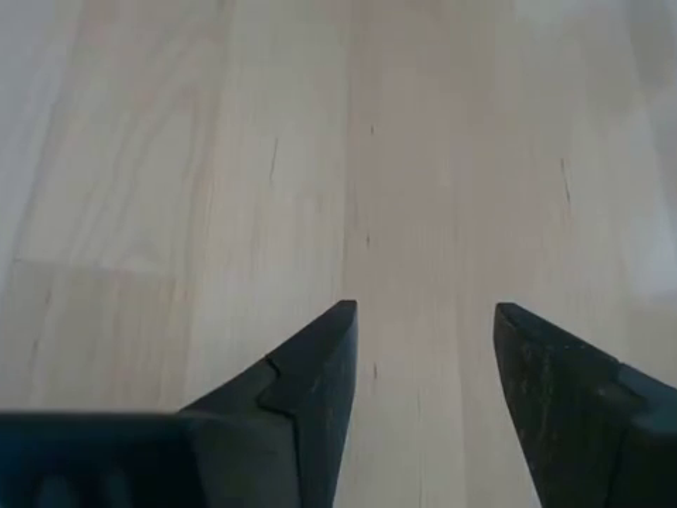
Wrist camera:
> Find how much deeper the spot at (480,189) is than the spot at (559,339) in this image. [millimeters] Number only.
113
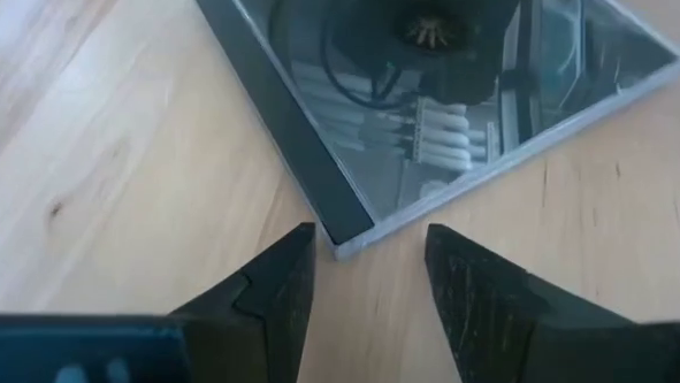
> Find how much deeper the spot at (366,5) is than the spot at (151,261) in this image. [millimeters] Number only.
38
